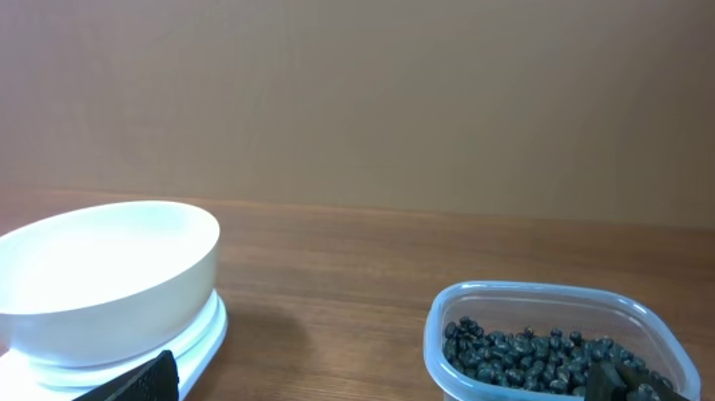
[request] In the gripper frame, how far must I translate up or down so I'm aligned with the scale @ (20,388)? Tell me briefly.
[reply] Looks like 6.2 inches down.
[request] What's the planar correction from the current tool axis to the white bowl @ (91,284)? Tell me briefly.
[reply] Move the gripper 10.2 inches left and 5.2 inches down.
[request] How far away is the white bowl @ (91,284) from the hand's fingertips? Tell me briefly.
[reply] Something like 14.9 inches.
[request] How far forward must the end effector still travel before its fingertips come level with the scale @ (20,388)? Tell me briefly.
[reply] About 5.9 inches along the axis.
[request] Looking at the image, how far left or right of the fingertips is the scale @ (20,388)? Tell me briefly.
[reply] Probably 10.1 inches left.
